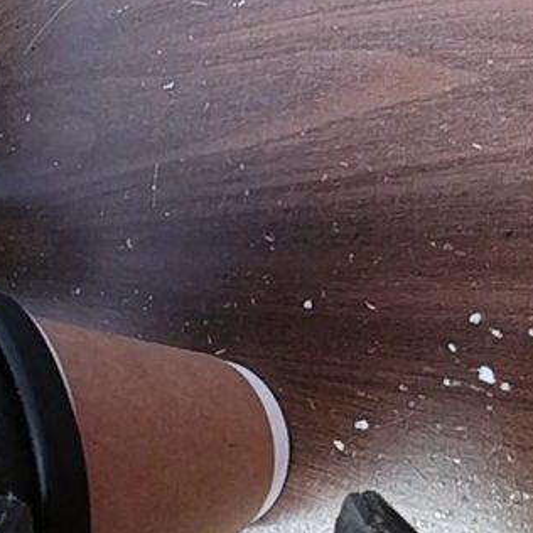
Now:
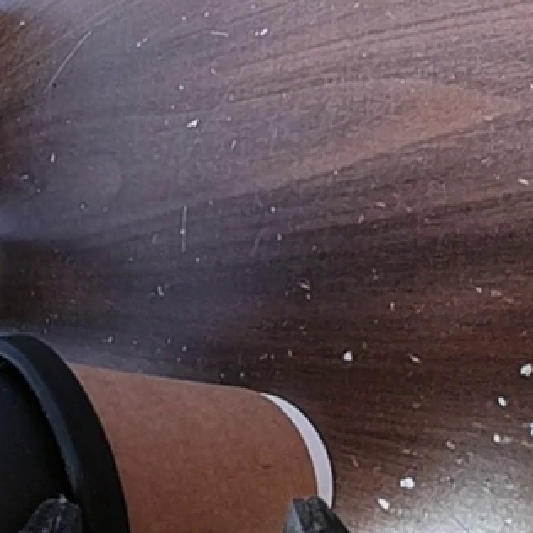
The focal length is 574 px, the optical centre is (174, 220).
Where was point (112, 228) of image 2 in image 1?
[84, 184]
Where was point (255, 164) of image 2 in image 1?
[227, 125]
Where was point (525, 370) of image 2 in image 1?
[474, 318]
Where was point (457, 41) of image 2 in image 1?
[423, 18]
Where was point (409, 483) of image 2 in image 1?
[363, 424]
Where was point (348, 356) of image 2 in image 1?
[308, 304]
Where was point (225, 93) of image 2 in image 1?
[201, 58]
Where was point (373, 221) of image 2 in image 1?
[336, 179]
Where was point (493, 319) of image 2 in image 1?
[445, 271]
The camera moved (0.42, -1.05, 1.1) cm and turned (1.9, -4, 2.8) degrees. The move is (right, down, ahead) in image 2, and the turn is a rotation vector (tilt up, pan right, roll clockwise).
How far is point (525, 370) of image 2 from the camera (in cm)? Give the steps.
In image 1: (474, 318)
Lens distortion: too large to triangulate
Estimated depth ≈ 12.0 cm
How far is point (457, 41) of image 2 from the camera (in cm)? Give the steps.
In image 1: (423, 18)
Lens distortion: too large to triangulate
Estimated depth ≈ 14.8 cm
